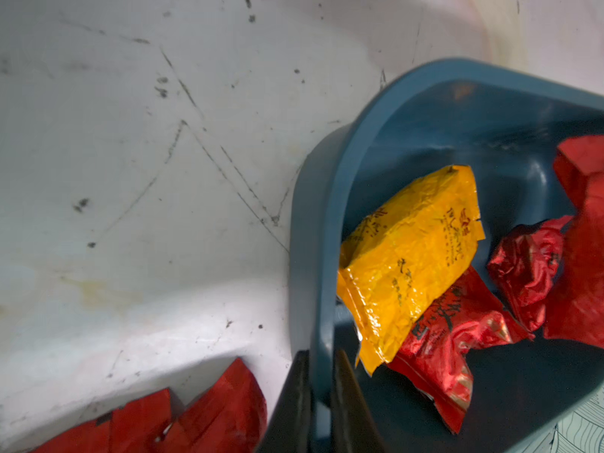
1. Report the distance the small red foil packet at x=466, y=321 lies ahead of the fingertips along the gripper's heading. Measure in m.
about 0.040 m
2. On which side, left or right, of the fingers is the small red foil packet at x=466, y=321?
right
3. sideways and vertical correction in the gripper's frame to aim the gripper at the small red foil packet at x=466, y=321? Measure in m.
0.082 m right / 0.022 m down
